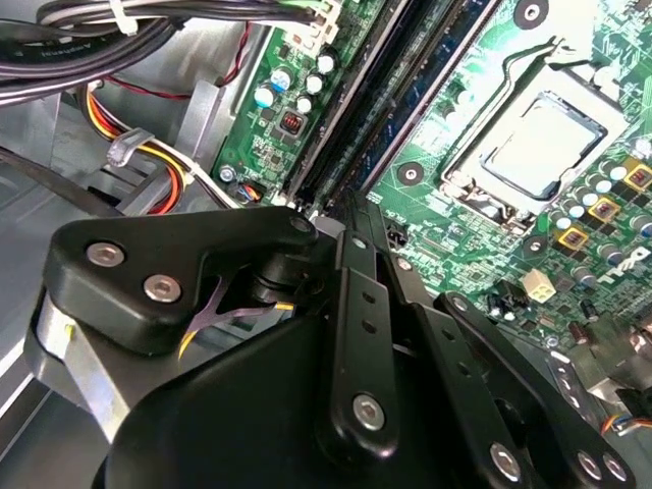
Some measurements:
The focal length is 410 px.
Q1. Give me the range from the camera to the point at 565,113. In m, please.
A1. About 0.160m.

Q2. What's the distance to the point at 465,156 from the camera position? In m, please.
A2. Around 0.174m.

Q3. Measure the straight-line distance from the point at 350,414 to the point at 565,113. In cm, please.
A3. It comes to 15.5cm.

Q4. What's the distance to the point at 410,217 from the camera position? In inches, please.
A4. Looks like 7.8in.

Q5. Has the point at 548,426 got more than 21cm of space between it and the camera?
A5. no

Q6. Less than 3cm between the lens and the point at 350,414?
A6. no

